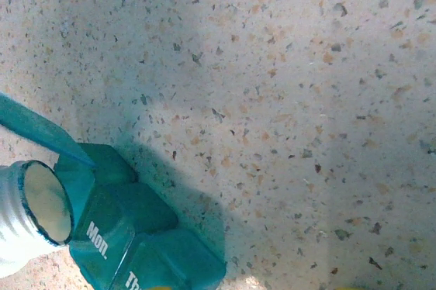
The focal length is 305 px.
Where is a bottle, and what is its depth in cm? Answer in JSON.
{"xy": [22, 225], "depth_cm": 10.2}
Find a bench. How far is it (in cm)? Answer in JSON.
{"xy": [350, 116], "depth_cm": 8.7}
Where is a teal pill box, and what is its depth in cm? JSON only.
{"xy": [147, 256], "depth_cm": 10.6}
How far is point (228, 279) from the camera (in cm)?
11.4
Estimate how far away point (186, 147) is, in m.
0.119
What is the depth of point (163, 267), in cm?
10.3
